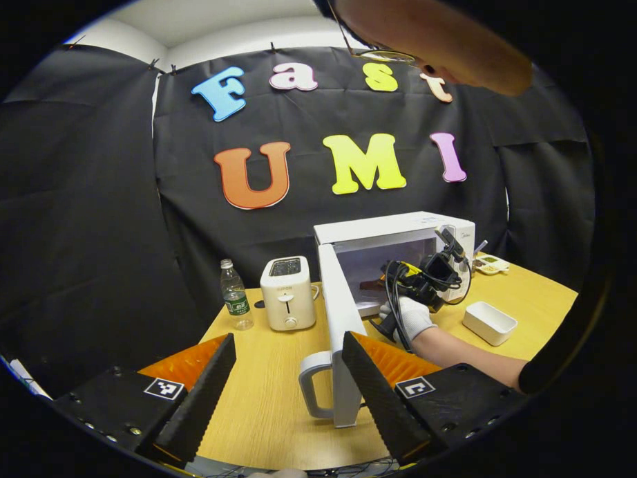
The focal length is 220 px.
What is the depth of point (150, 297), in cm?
63.9
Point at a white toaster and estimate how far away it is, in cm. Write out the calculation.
Pixel: (284, 282)
Opposite edges: (263, 297), (311, 290)
Apparent size = sqrt((311 - 263)**2 + (297 - 290)**2) = 49 px
True size ~ 11.0 cm
Distance = focal length * true size / apparent size = 220 * 11.0 / 49 = 49.4 cm
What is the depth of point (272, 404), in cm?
26.6
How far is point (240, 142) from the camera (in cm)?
77.4
